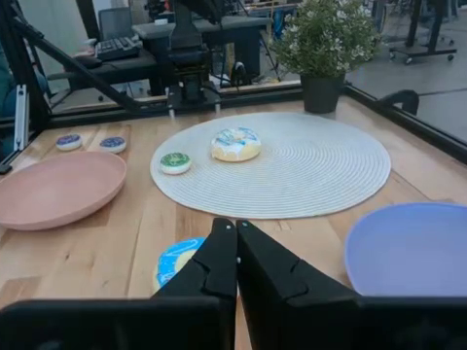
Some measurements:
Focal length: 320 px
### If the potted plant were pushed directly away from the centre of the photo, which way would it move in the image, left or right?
right

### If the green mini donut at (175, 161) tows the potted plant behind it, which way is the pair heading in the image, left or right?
left

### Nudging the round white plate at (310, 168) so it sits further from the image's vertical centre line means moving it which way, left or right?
right

